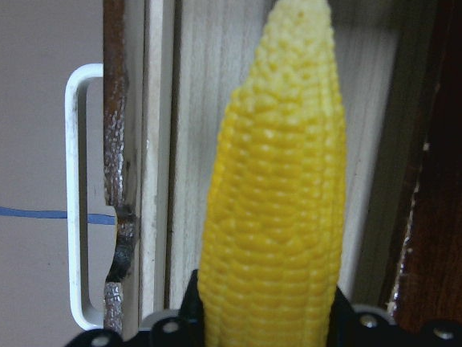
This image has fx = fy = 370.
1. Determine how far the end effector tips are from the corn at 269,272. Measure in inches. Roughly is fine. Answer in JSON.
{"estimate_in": 2}
